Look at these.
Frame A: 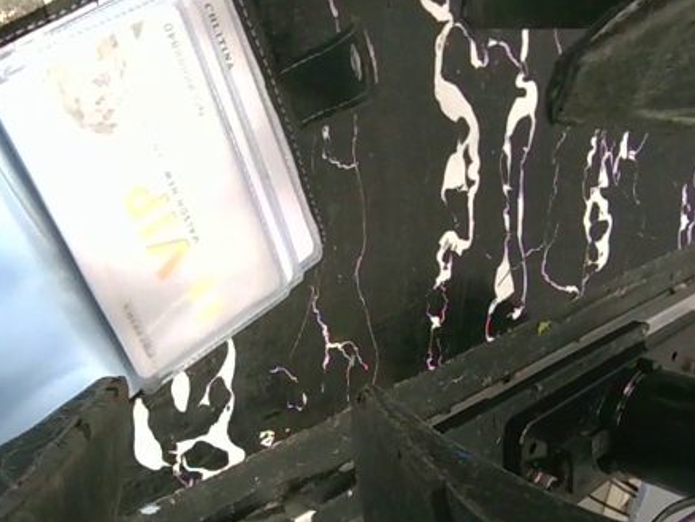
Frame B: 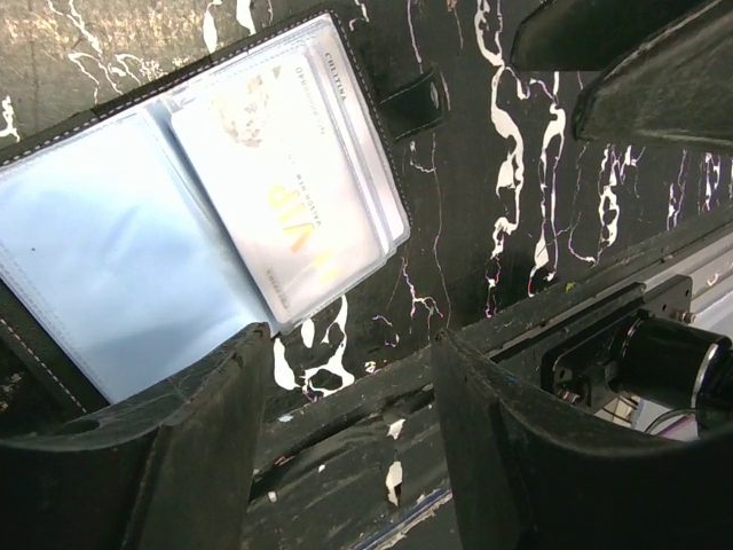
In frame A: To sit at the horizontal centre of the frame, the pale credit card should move right.
